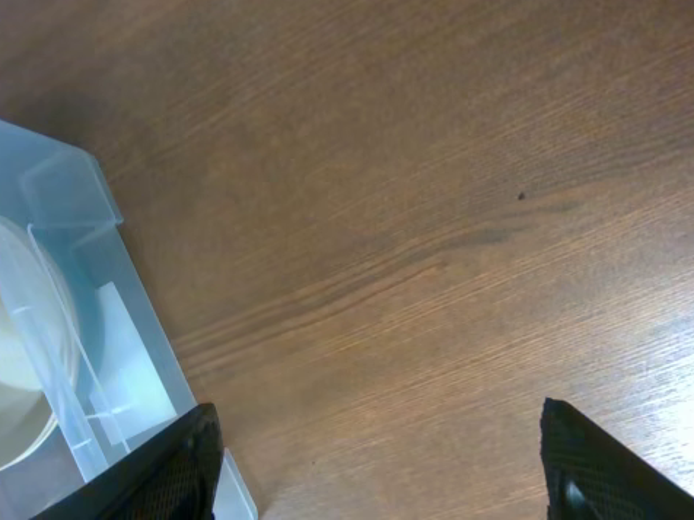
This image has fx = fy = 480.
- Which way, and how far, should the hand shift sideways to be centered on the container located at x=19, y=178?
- 228 mm left
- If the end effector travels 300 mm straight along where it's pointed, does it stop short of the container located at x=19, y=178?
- No
